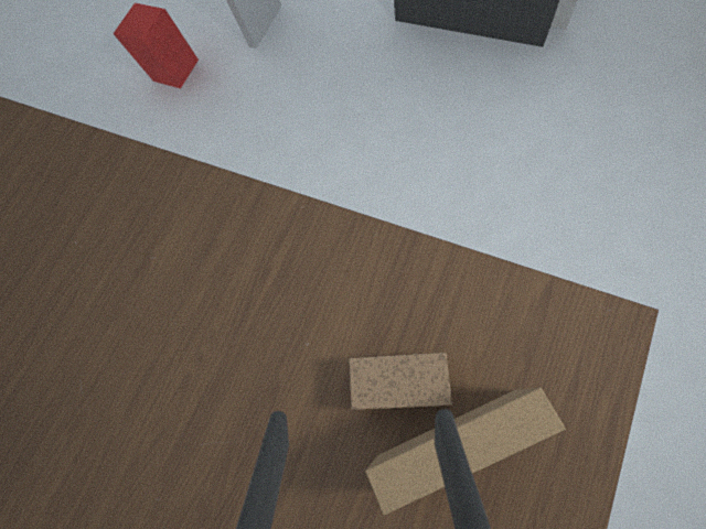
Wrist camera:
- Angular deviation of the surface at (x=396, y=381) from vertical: 90 degrees
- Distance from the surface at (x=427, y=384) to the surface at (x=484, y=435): 7cm
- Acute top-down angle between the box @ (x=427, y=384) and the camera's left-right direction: 3 degrees
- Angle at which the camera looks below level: 69 degrees
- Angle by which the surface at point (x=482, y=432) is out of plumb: 90 degrees
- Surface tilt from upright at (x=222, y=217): 90 degrees
